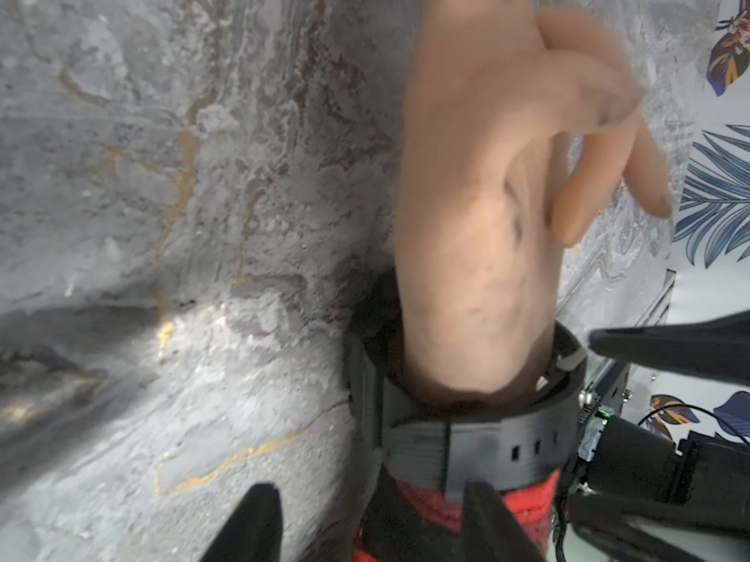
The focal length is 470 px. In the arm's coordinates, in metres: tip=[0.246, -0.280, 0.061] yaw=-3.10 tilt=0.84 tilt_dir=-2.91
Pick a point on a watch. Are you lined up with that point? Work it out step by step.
Watch: at (497, 445)
Where the gripper would land, going straight down: (238, 404)
Offset right in the picture ≈ 0.048 m
Offset up in the picture ≈ -0.011 m
Picture right, in the arm's axes = (cos(yaw), sin(yaw)) = (cos(-3.10), sin(-3.10)) = (-0.999, -0.042)
Picture up, in the arm's axes = (-sin(yaw), cos(yaw)) = (0.042, -0.999)
Move = offset right · picture right + offset up · picture up = 0.048 · (-0.999, -0.042) + (-0.011) · (0.042, -0.999) = (-0.048, 0.009) m
Goal = tip + move = (0.246, -0.280) + (-0.048, 0.009) = (0.198, -0.271) m
Length of the move = √((-0.048)² + 0.009²) = 0.049 m
Lined up (within 0.02 m)? 0.049 ≥ 0.02, so no
